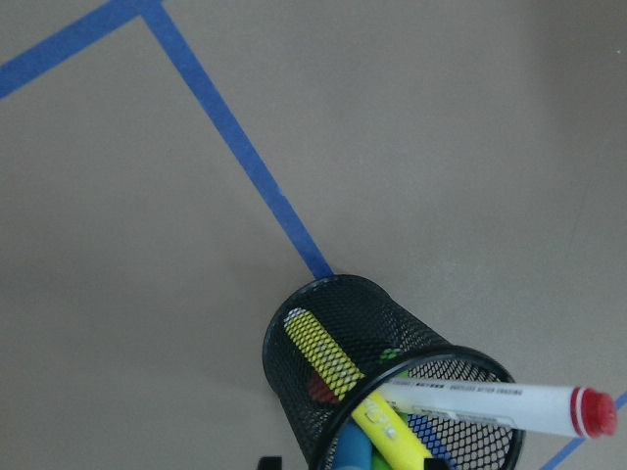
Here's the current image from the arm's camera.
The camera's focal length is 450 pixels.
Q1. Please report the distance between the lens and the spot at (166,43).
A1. 0.194 metres

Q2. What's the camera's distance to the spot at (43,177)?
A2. 0.192 metres

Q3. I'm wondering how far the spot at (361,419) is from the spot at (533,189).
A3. 0.178 metres

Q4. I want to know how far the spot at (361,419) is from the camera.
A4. 0.189 metres

